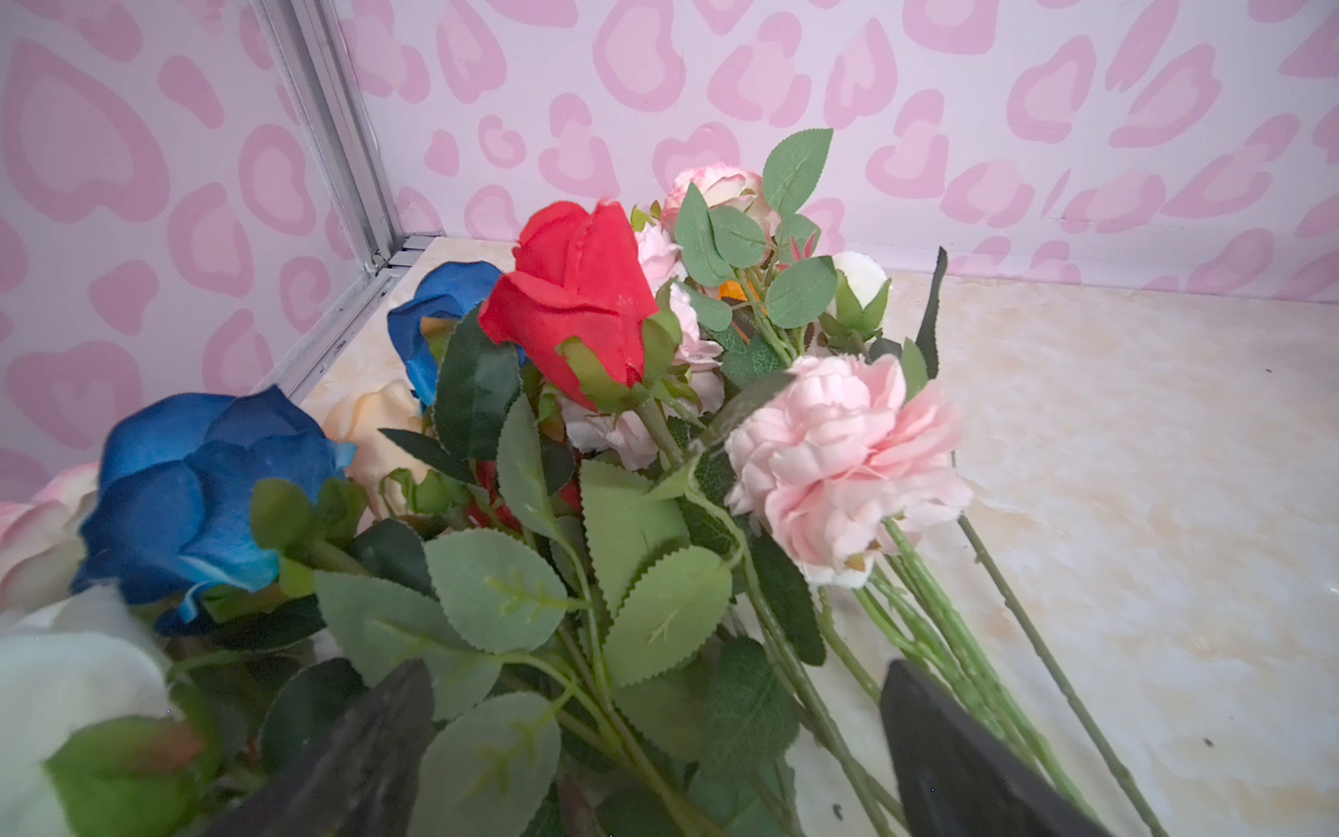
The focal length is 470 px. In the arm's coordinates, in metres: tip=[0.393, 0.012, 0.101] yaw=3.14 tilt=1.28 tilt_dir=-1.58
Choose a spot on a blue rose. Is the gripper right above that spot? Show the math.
Blue rose: at (188, 455)
Where the gripper would land: (638, 763)
Gap right in the picture ~ -0.123 m
Gap up in the picture ~ 0.053 m
Picture right, in the arm's axes = (cos(yaw), sin(yaw)) = (cos(3.14), sin(3.14)) = (-1.000, 0.002)
Picture up, in the arm's axes = (-sin(yaw), cos(yaw)) = (-0.002, -1.000)
Move = gap right * picture right + gap up * picture up = -0.123 * (-1.000, 0.002) + 0.053 * (-0.002, -1.000) = (0.123, -0.053) m
New position = tip + move = (0.393, 0.012) + (0.123, -0.053) = (0.516, -0.041) m
Distance to move = sqrt(0.123**2 + (-0.053)**2) = 0.134 m
Lined up (within 0.02 m)? 0.134 >= 0.02, so no
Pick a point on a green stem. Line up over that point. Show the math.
Green stem: at (1118, 768)
Where the gripper would land: (638, 763)
Gap right in the picture ~ 0.175 m
Gap up in the picture ~ 0.006 m
Picture right, in the arm's axes = (cos(yaw), sin(yaw)) = (cos(3.14), sin(3.14)) = (-1.000, 0.002)
Picture up, in the arm's axes = (-sin(yaw), cos(yaw)) = (-0.002, -1.000)
Move = gap right * picture right + gap up * picture up = 0.175 * (-1.000, 0.002) + 0.006 * (-0.002, -1.000) = (-0.175, -0.006) m
New position = tip + move = (0.393, 0.012) + (-0.175, -0.006) = (0.218, 0.006) m
Distance to move = sqrt((-0.175)**2 + (-0.006)**2) = 0.175 m
Lined up already (within 0.02 m)? 0.175 >= 0.02, so no
